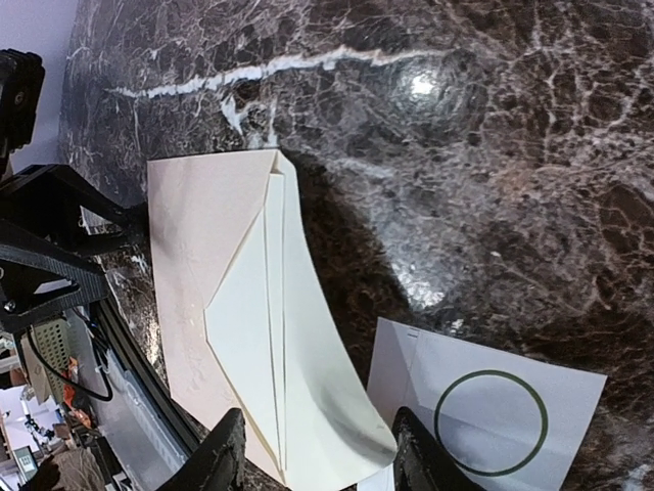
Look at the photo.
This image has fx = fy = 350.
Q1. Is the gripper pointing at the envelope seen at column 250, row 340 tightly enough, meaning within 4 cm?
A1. yes

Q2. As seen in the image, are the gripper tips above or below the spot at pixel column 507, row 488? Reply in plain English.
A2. In the image, the gripper tips are above the spot at pixel column 507, row 488.

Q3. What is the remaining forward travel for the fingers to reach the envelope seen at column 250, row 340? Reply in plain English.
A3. About 4.9 cm.

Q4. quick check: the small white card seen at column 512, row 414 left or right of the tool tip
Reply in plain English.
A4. Should be right.

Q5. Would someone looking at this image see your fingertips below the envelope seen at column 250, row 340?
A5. Yes.

